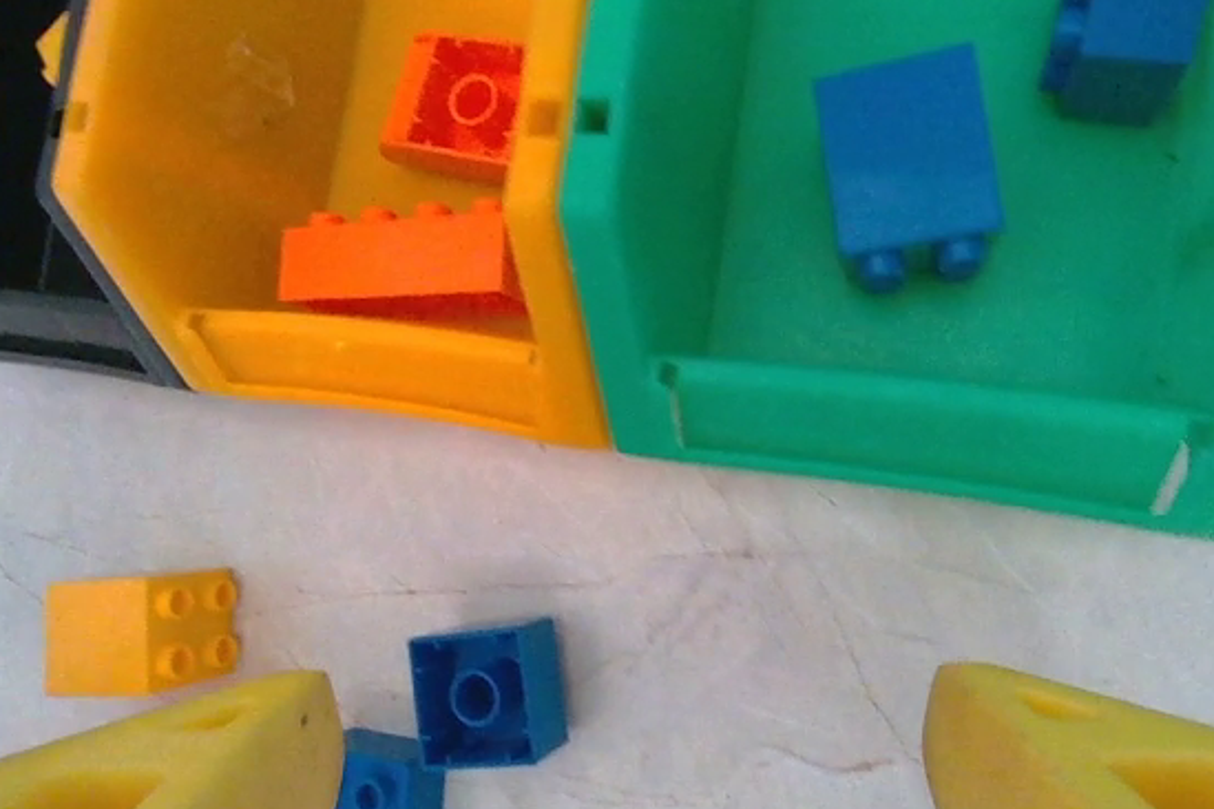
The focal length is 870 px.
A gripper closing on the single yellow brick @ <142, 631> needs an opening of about 3 cm.
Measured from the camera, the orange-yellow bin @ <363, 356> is 20 cm away.
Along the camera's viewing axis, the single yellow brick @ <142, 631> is 23 cm out.
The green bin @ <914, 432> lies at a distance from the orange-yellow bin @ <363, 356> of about 12 cm.
